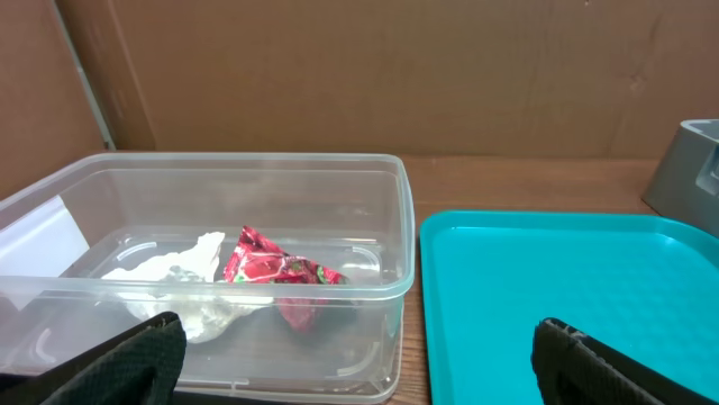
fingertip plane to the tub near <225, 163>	26.9 cm
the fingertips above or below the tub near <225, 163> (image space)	below
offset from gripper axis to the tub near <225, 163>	left 13.3 cm, down 5.1 cm
